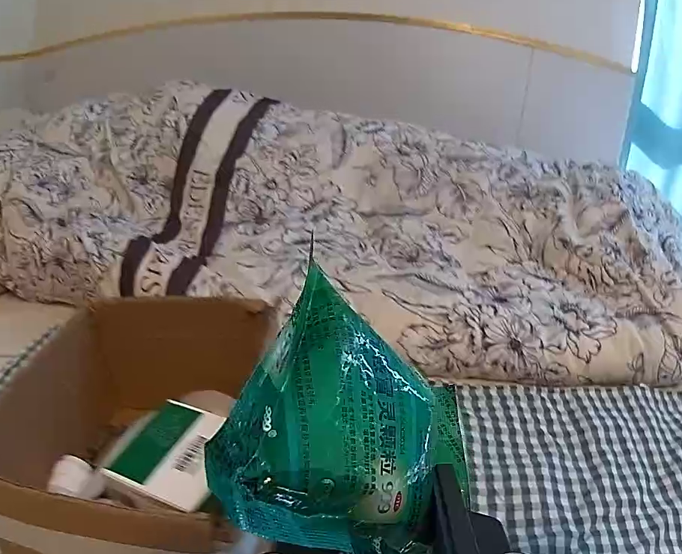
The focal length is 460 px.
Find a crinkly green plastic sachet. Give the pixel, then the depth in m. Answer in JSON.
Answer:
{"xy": [330, 440], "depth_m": 0.086}

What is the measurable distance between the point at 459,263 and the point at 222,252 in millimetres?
394

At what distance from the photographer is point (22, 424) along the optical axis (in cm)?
31.9

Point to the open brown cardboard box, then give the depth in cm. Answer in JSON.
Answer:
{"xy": [103, 433], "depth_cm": 46.2}

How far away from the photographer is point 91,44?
130.6 cm

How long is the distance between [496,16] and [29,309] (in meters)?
1.360

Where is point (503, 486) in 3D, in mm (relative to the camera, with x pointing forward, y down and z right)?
(421, 214, 167)

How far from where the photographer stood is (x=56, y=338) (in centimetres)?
39.4

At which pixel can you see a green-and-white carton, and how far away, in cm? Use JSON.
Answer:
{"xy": [169, 455], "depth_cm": 28.3}

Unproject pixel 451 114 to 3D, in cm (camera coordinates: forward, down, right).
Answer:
(126.1, -48.1, 30.5)

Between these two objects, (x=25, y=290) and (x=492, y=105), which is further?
(x=492, y=105)

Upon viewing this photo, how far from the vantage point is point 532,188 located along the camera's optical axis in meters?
0.814

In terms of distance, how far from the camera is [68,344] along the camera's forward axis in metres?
0.413

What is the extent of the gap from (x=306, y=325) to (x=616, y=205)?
839 mm

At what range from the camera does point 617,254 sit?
66.6 cm

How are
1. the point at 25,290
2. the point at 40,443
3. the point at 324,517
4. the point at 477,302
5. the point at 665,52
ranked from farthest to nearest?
the point at 665,52, the point at 25,290, the point at 477,302, the point at 40,443, the point at 324,517

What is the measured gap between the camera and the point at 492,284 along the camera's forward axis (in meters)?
0.670

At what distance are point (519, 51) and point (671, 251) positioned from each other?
0.764m

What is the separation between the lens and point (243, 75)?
1.296 meters

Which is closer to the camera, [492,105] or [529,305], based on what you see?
[529,305]
